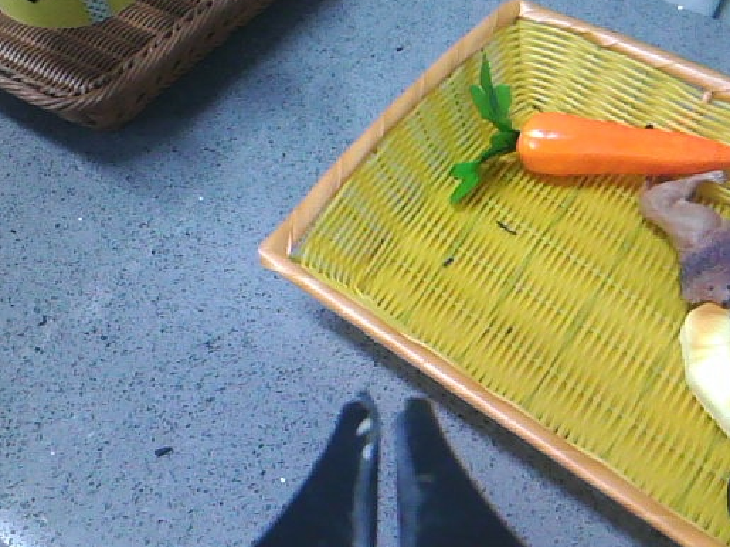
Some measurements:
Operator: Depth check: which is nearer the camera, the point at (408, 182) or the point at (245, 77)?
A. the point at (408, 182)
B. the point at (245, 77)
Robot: A
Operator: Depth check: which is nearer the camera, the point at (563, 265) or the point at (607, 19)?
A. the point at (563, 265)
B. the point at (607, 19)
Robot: A
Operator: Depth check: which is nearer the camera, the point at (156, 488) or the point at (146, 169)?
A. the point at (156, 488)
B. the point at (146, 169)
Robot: A
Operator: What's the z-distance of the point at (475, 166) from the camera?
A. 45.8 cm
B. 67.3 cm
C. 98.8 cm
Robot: A
